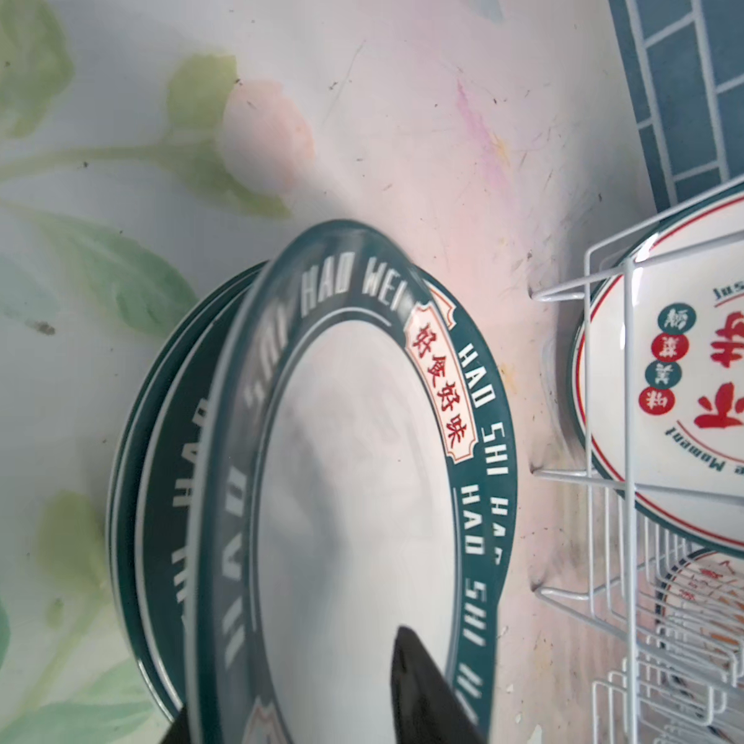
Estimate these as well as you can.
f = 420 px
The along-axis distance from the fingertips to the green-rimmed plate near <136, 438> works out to 3.3 cm.
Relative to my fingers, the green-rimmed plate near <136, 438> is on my left.
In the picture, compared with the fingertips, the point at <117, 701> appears lower.
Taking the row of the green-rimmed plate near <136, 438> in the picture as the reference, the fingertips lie below it.
